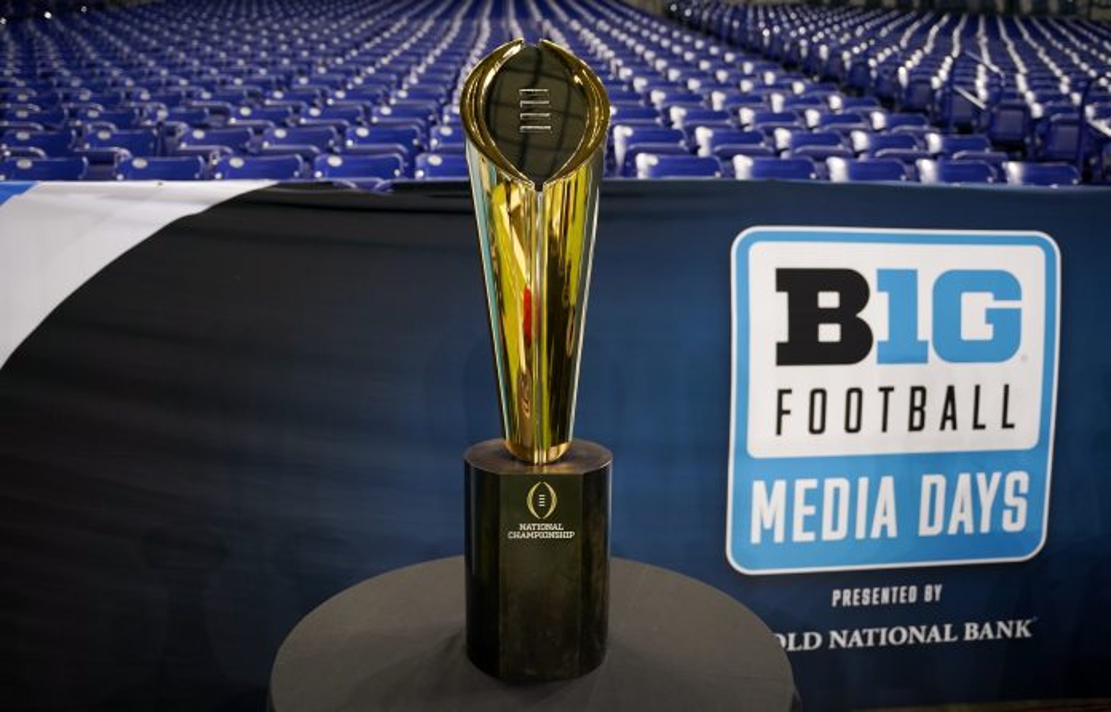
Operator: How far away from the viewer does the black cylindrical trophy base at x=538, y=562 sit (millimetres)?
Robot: 1966 millimetres
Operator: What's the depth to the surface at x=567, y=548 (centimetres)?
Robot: 196.3 centimetres
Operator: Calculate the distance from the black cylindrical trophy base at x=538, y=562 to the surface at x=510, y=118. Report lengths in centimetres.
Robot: 57.1 centimetres
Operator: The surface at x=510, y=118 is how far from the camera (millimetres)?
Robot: 1877 millimetres
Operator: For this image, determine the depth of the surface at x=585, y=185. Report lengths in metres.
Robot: 1.903 metres
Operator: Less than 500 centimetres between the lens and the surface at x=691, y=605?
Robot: Yes
